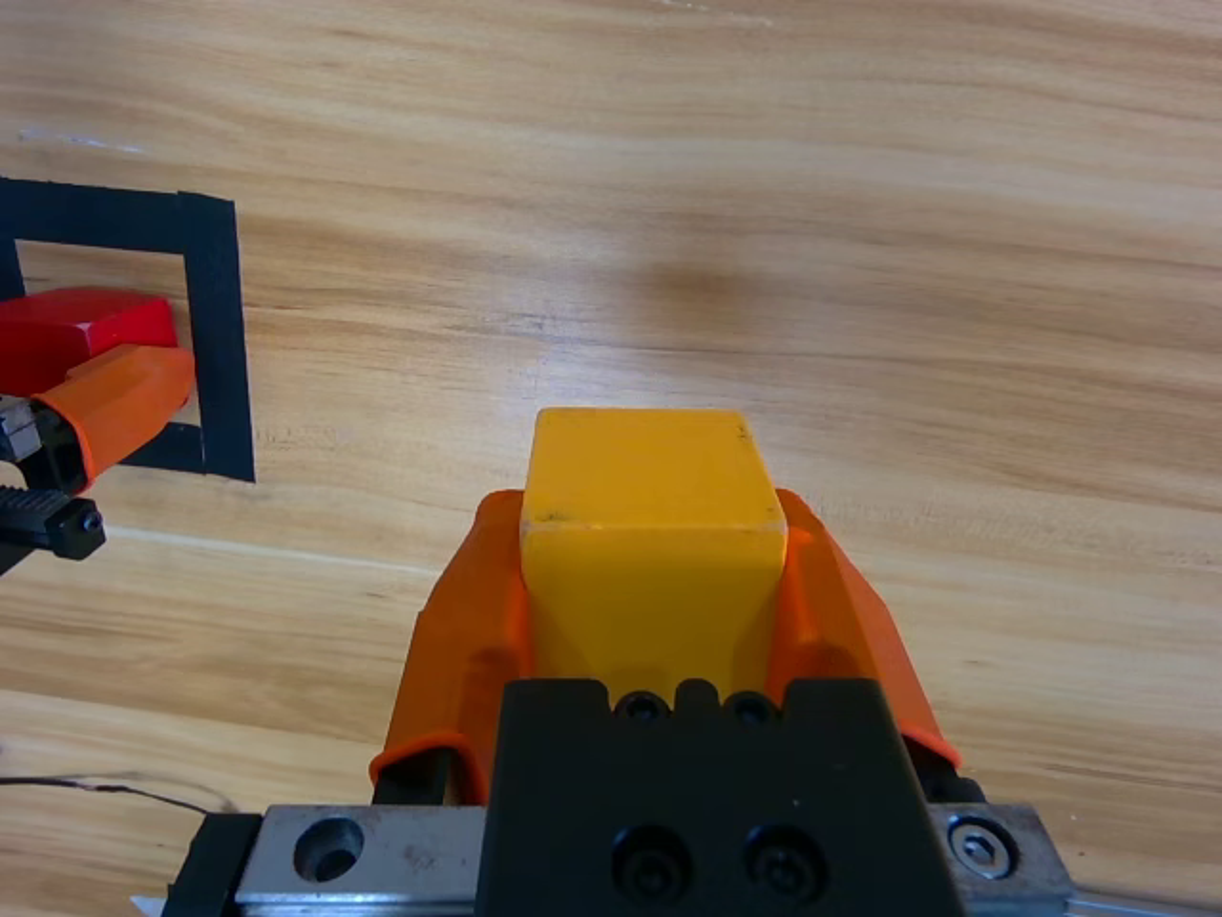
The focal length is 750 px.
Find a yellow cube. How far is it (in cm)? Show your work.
Position in the image: (652, 507)
Edge pixels: (522, 554), (783, 554)
Apparent size = 783 - 522 = 261 px
Real size: about 4.0 cm
Depth = focal length * real size / apparent size = 750 * 4.0 / 261 = 11.5 cm
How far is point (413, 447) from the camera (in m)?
0.274
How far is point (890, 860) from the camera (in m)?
0.064
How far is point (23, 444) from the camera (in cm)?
19.0
